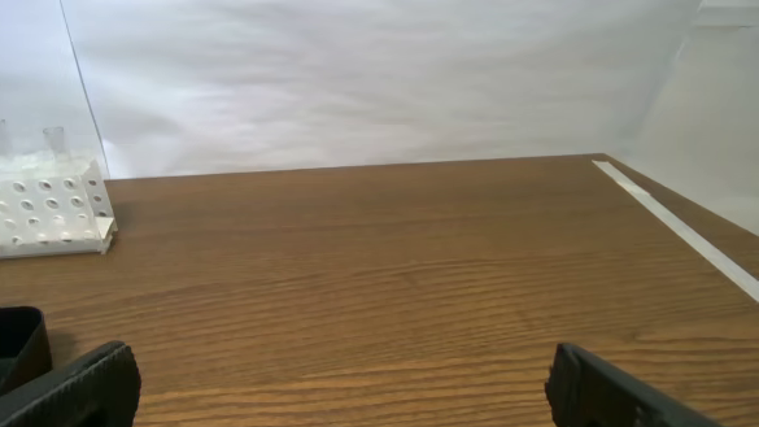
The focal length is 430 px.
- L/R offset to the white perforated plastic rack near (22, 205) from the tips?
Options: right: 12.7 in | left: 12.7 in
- left: 12.7 in
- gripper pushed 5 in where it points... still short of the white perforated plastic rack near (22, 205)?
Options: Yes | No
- Yes
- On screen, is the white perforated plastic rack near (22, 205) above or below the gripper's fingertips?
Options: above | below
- above
